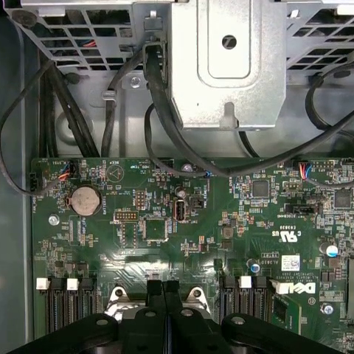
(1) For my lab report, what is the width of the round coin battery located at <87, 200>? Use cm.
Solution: 2.3 cm
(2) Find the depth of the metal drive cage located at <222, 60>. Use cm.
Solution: 12.2 cm
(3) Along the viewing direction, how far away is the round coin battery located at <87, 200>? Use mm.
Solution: 202 mm
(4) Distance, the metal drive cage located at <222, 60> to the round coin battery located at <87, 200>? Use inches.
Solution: 4.9 in
